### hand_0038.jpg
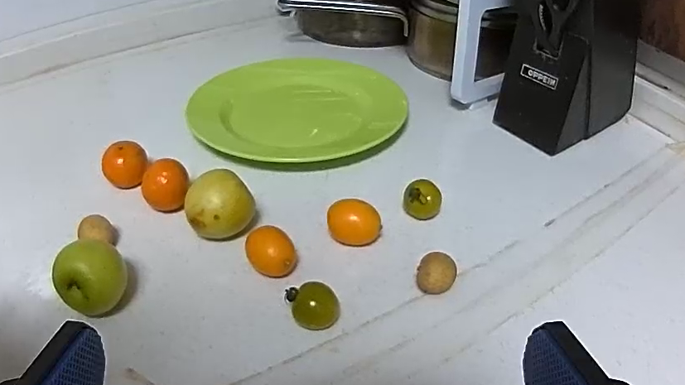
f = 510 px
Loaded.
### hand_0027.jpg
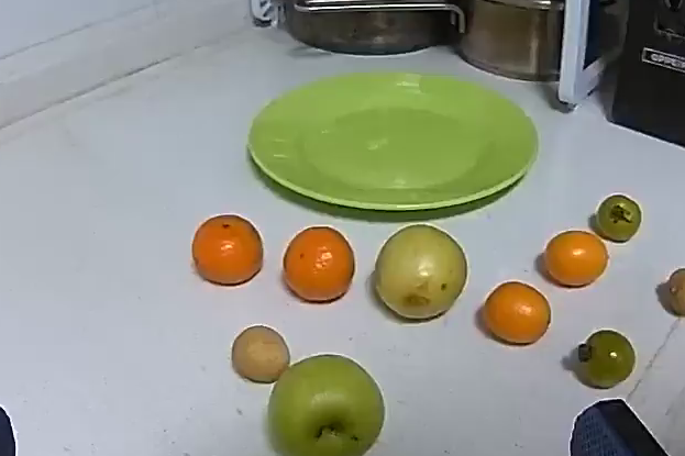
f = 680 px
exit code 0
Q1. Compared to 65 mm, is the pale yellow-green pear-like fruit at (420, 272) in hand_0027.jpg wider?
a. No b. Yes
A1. a

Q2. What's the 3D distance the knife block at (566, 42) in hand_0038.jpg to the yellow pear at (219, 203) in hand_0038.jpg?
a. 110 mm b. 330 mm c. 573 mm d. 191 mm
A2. b

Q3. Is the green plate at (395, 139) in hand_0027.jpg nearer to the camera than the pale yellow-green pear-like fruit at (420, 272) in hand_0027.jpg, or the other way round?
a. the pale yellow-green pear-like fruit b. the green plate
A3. a

